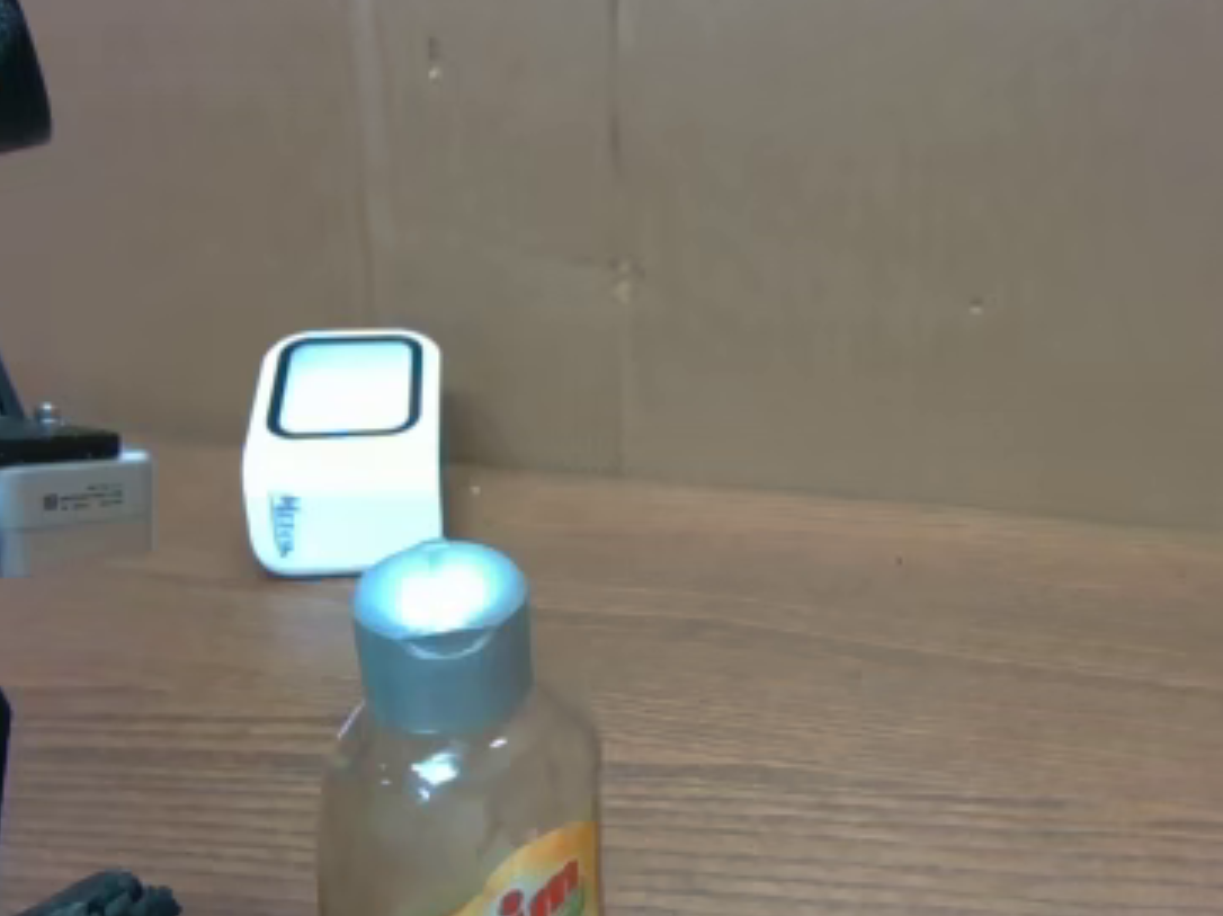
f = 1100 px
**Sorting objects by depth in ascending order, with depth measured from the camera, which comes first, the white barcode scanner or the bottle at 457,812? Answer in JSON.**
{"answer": "the bottle"}

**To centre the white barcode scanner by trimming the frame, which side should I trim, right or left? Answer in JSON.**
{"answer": "right"}

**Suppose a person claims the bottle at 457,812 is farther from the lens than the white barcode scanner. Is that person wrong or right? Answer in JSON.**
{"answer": "wrong"}

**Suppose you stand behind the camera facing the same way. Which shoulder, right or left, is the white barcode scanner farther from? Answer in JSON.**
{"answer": "right"}

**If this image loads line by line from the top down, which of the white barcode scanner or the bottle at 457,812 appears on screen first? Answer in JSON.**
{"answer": "the white barcode scanner"}

